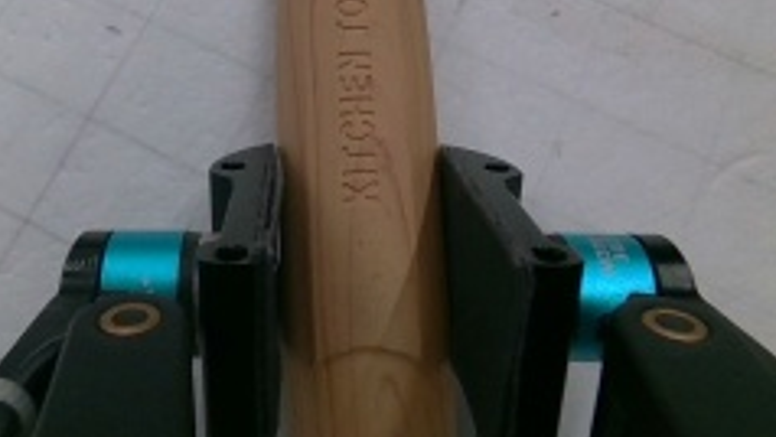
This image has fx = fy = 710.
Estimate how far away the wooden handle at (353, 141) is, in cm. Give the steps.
Actual size ≈ 2.0 cm
Opposite edges: (280, 146), (433, 136)
Size in the image = √((433 − 280)² + (146 − 136)²) = 153 px
Distance from the camera = focal length × actual size ÷ size in the image = 710 × 2.0 ÷ 153 = 9.3 cm
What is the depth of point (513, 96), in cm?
11.9
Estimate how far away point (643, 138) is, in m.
0.117
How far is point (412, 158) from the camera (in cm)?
9.0
